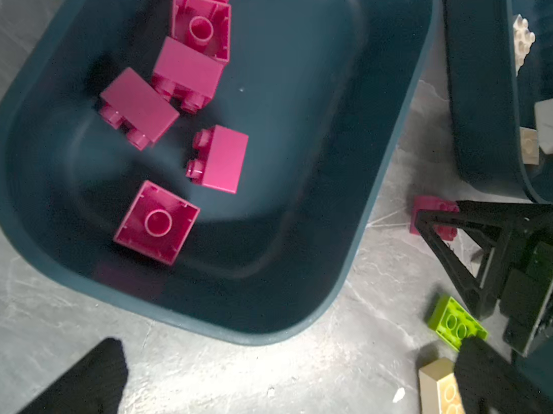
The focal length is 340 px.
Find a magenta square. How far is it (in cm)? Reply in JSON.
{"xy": [157, 224], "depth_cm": 18.0}
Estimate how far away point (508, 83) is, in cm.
25.6
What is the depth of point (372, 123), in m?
0.217
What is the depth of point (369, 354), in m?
0.268
